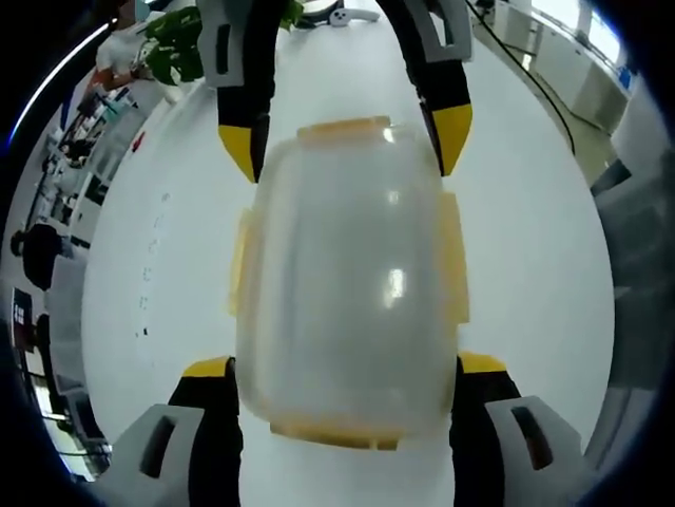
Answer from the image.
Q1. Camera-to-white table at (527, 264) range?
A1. About 14.2 centimeters

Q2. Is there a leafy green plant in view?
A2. Yes, there is.

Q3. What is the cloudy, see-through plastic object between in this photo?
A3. It is between the black and grey gripper fingers with yellow tips.

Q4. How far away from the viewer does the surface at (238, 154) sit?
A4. About 11.1 centimeters

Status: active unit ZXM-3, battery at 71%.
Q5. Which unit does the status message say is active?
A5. The active unit is ZXM-3.

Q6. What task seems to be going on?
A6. Handling a plastic container with grippers

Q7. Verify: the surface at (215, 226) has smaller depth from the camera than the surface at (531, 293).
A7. No

